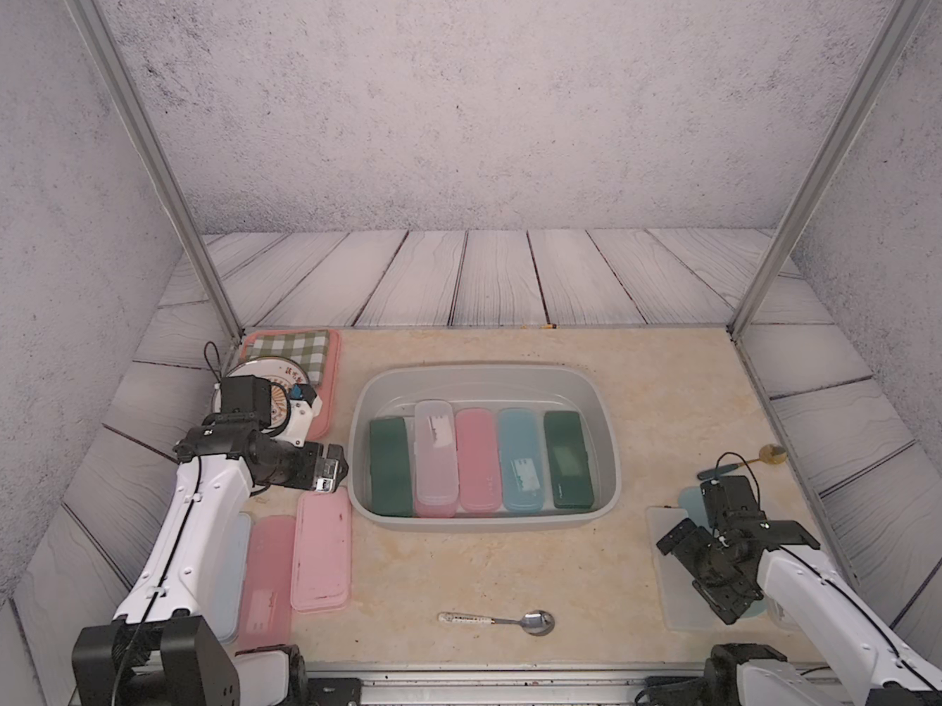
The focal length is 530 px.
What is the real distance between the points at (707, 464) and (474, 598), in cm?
50.2
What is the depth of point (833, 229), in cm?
96.2
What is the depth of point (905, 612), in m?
0.811
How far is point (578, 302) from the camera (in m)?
1.220
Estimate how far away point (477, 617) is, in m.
0.815
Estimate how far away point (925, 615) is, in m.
0.784
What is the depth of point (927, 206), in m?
0.769
